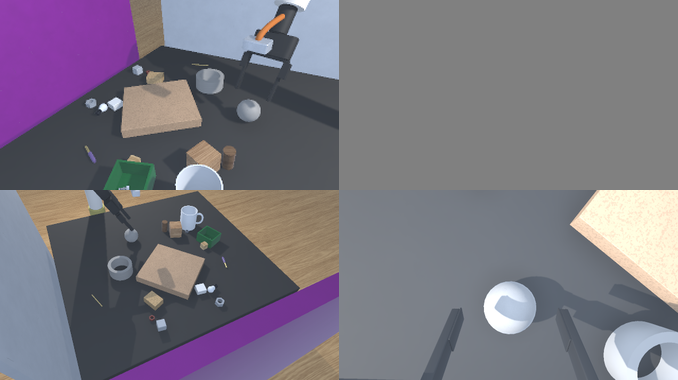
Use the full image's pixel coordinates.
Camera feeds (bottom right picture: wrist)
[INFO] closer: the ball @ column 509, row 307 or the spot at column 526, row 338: ball @ column 509, row 307
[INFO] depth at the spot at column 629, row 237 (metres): 0.21
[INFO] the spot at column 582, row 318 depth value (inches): 10
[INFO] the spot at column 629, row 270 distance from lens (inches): 9
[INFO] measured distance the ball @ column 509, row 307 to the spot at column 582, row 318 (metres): 0.13
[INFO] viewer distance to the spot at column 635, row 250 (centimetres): 21
